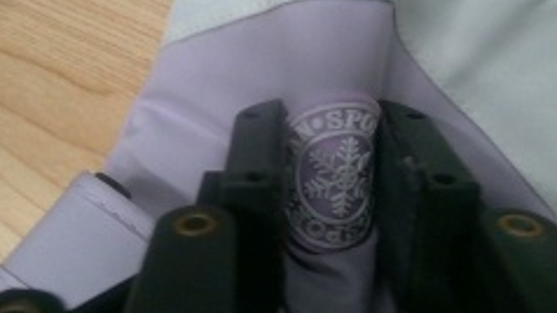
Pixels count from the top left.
How wide do my fingers need to spread to hold the round snowflake badge (mm)?
Answer: About 14 millimeters
Please report the distance between the lens and the round snowflake badge. In mm, please.
Answer: About 93 millimeters
I need the length of the round snowflake badge. In mm, please.
Answer: About 27 millimeters
